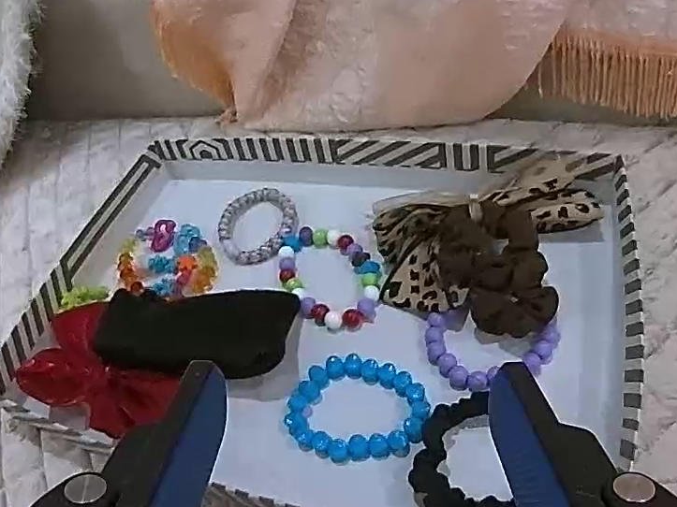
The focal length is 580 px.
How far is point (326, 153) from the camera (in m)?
0.376
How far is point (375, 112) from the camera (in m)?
0.423
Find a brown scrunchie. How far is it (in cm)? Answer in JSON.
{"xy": [507, 297], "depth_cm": 27.1}
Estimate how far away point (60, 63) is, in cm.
56.3
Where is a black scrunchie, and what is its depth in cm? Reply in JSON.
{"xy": [445, 499], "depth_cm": 21.4}
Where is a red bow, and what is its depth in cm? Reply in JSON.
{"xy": [122, 398], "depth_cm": 27.3}
